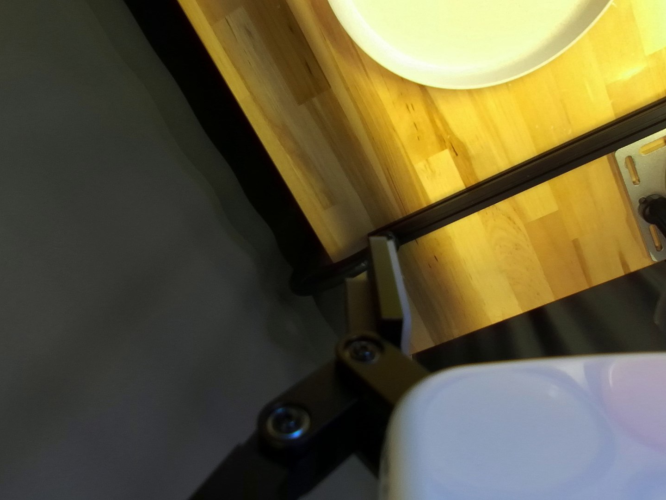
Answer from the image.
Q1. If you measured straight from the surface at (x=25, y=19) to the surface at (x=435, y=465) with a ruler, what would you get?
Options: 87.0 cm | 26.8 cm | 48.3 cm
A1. 48.3 cm

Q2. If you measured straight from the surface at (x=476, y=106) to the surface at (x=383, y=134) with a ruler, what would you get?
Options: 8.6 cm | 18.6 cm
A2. 8.6 cm

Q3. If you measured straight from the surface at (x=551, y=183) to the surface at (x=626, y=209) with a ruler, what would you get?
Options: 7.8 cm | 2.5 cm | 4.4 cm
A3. 7.8 cm

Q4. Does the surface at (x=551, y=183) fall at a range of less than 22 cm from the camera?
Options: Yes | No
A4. No

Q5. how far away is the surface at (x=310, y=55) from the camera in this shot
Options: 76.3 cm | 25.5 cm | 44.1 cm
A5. 44.1 cm

